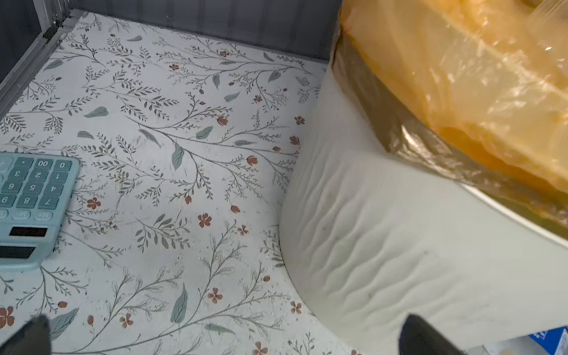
depth from camera for point (x=445, y=104)
Give it in m.
Answer: ~0.157 m
Who's closer to the camera, point (x=438, y=111) or point (x=0, y=197)?
Answer: Point (x=438, y=111)
Give me the direct distance from point (x=445, y=104) to point (x=449, y=48). Give it in m.
Answer: ~0.021 m
Order point (x=449, y=48) and point (x=249, y=76) by distance to the camera: which is closest?
Answer: Point (x=449, y=48)
Please report the distance between the lens and point (x=263, y=50). Give it in m.
Answer: ~0.605 m
What is the distance between the camera and point (x=548, y=332)? Give it in m.
Answer: ~0.376 m
Give the 3D distance separating point (x=263, y=50) and point (x=0, y=197). Give it in m.
Answer: ~0.445 m
